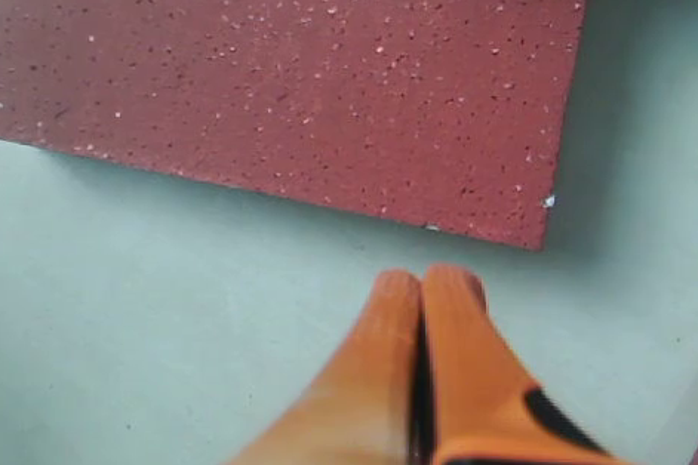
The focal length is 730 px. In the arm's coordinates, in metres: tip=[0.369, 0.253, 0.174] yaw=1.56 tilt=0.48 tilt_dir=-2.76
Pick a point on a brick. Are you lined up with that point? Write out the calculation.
Brick: pixel (308, 48)
Where the gripper would land: (504, 245)
Error right in the picture ≈ -0.071 m
Error up in the picture ≈ 0.074 m
Picture right, in the arm's axes = (cos(yaw), sin(yaw)) = (cos(1.56), sin(1.56)) = (0.011, 1.000)
Picture up, in the arm's axes = (-sin(yaw), cos(yaw)) = (-1.000, 0.011)
Move = error right × picture right + error up × picture up = -0.071 × (0.011, 1.000) + 0.074 × (-1.000, 0.011) = (-0.075, -0.070) m
Target = tip + move = (0.369, 0.253) + (-0.075, -0.070) = (0.294, 0.183) m
Length of the move = √((-0.075)² + (-0.070)²) = 0.103 m
Lined up (within 0.02 m)? 0.103 ≥ 0.02, so no
